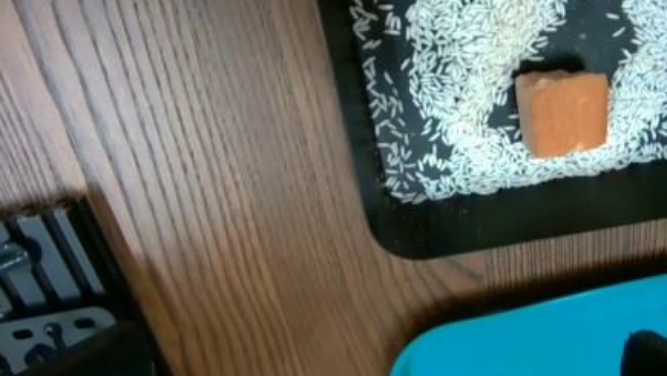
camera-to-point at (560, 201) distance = 25.1 cm
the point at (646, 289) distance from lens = 28.1 cm
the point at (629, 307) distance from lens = 28.7 cm
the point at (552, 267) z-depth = 27.9 cm
